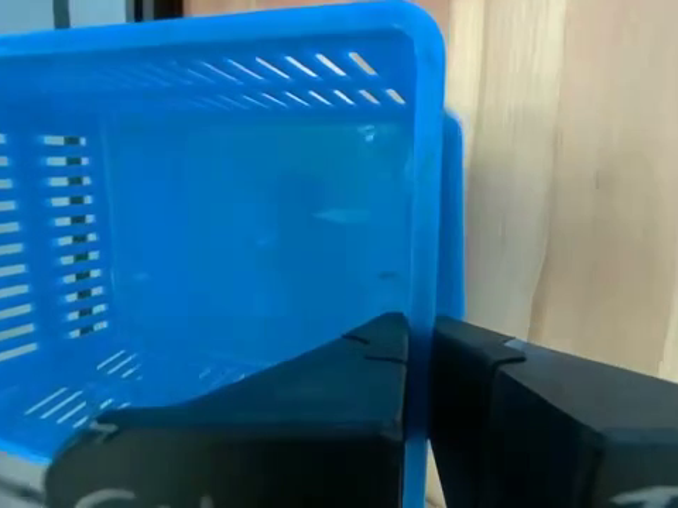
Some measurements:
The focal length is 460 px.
Which is the more distant of pixel column 249, row 195 and pixel column 636, row 459? Answer: pixel column 249, row 195
Which is the more distant of the blue basket seen at column 187, row 212 and pixel column 471, row 460? Answer: the blue basket seen at column 187, row 212
Give the depth of pixel column 613, row 216 relative to the camera. Answer in mm. Answer: 174 millimetres
Tell me the distance from the viewpoint to pixel column 504, row 304. Answer in mm. Answer: 196 millimetres
How far back from the lens is pixel column 629, row 270 (mm)? Answer: 173 millimetres
Give the depth of pixel column 502, row 326 relative to the camera. Answer in mm. Answer: 197 millimetres
How far do you reckon the blue basket seen at column 187, row 212 is from pixel column 504, row 304 (mm)? Answer: 147 millimetres
